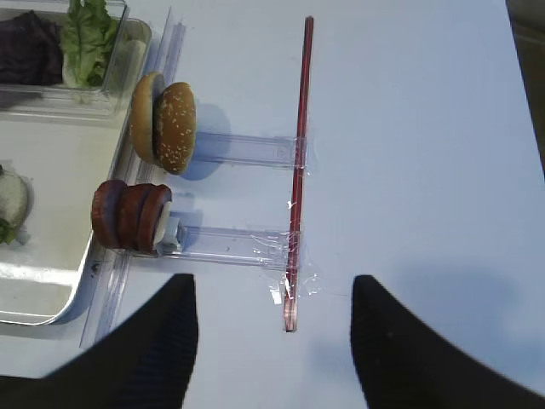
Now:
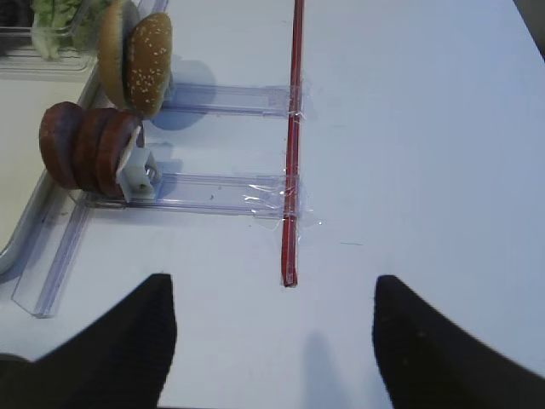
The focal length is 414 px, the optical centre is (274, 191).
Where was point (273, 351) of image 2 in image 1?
[276, 386]
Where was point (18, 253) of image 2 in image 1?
[75, 299]
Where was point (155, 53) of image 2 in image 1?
[181, 133]
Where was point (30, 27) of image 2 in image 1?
[61, 70]
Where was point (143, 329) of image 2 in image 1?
on the gripper
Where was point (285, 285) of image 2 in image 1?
[287, 330]
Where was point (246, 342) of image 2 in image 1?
[255, 378]
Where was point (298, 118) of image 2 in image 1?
[302, 171]
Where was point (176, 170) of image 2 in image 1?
[198, 222]
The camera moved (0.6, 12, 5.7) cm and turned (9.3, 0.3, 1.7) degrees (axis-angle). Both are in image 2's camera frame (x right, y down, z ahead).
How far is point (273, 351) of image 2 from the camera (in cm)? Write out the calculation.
Same point in image 1: (276, 386)
Lens distortion: small
Without the rotation = (276, 386) rotated by (-9.3, -0.3, -1.7) degrees = (281, 476)
Disparity in y = 476 - 351 = 125 px
Pixels from centre = 476 - 191 = 285 px
Depth = (focal length * move down - pixels from centre * move ahead) / disparity = (414 * 12 - 285 * 5.7) / 125 = (4968 - 1624.5) / 125 = 3343.5 / 125 = 26.7 cm
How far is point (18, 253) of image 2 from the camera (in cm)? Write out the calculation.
Same point in image 1: (75, 299)
Lens distortion: small
Without the rotation = (75, 299) rotated by (-9.3, -0.3, -1.7) degrees = (65, 381)
Disparity in y = 381 - 253 = 128 px
Pixels from centre = 381 - 191 = 190 px
Depth = (focal length * move down - pixels from centre * move ahead) / disparity = (414 * 12 - 190 * 5.7) / 128 = (4968 - 1083) / 128 = 3885 / 128 = 30.4 cm
